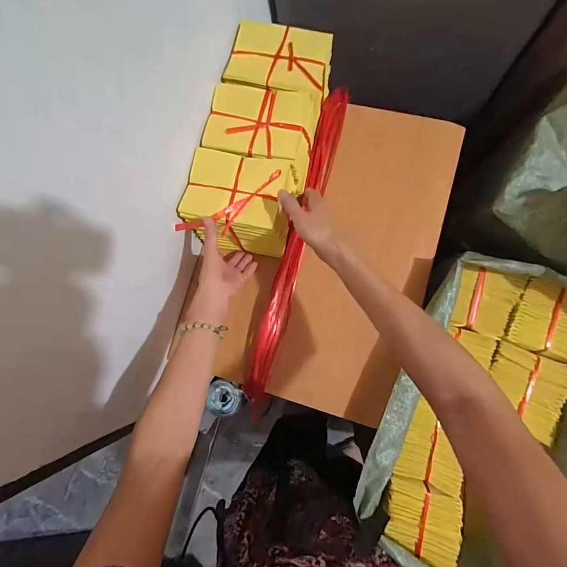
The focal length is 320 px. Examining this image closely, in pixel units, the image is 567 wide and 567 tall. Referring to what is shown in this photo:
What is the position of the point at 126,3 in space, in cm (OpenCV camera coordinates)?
(-19.7, -35.2, 40.4)

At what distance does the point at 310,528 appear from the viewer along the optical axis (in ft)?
1.473

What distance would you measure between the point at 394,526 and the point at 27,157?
2.387ft

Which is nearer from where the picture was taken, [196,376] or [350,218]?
[196,376]

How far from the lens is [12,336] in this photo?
0.334m

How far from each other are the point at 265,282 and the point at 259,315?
6.6cm

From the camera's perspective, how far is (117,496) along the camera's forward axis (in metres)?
0.308

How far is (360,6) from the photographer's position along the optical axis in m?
0.693

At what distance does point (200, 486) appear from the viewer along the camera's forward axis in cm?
129.6

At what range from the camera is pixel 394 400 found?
0.509 metres

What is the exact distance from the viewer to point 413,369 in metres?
0.339

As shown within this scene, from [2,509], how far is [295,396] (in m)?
1.647

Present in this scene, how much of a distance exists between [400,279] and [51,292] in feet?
1.748

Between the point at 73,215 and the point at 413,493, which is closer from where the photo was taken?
the point at 73,215

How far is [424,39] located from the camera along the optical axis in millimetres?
681

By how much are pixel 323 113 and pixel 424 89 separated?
0.894ft

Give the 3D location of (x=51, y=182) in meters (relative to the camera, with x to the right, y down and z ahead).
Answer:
(-0.261, -0.113, 0.362)

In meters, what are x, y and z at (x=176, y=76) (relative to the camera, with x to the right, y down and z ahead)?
(-0.163, -0.317, 0.492)

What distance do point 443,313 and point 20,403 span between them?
581mm

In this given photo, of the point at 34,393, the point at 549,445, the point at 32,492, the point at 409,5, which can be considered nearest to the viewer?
the point at 34,393

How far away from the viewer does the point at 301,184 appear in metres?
0.606

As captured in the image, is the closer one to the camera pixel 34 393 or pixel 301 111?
pixel 34 393

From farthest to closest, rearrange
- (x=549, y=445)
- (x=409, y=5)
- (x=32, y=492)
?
(x=32, y=492)
(x=409, y=5)
(x=549, y=445)
